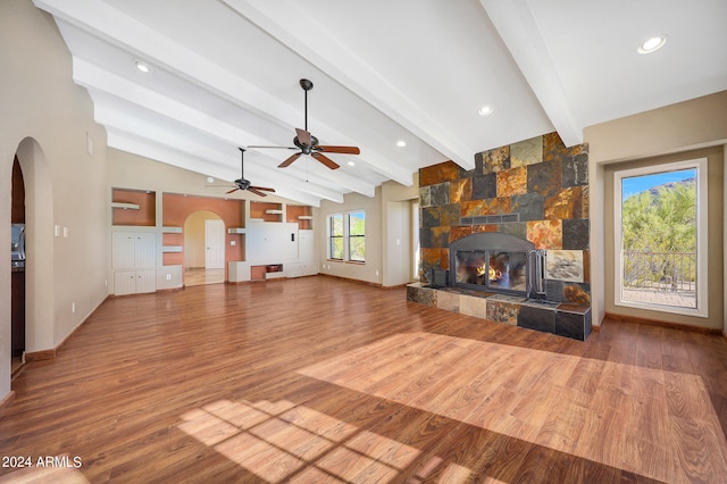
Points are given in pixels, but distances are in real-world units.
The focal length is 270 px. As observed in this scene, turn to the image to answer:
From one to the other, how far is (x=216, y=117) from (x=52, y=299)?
3238 millimetres

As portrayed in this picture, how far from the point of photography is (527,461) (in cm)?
152

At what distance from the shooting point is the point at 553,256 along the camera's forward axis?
3998 millimetres

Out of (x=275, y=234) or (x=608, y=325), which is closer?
(x=608, y=325)

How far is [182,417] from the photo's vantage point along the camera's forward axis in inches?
75.0

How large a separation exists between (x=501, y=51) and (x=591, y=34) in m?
0.71

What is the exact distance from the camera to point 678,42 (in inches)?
95.0

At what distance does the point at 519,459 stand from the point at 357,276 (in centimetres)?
660

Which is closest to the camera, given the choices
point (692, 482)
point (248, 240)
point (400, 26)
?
point (692, 482)

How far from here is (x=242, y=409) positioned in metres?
2.00

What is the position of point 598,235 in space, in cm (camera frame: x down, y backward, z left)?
(-8, -372, -318)

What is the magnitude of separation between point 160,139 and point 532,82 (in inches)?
260

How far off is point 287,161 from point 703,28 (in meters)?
4.38

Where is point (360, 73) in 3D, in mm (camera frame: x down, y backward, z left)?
(-1808, -2941, 30)

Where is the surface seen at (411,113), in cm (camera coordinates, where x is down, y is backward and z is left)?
(-169, -361, -63)

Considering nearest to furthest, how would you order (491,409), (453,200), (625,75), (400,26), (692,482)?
(692,482) → (491,409) → (400,26) → (625,75) → (453,200)

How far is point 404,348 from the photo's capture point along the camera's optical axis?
10.2 ft

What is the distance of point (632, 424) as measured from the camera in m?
1.81

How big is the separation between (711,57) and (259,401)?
197 inches

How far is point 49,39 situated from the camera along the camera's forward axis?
283cm

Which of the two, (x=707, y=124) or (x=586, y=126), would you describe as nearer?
(x=707, y=124)

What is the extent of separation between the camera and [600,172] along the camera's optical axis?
12.7 feet

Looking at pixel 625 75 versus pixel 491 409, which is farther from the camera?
pixel 625 75
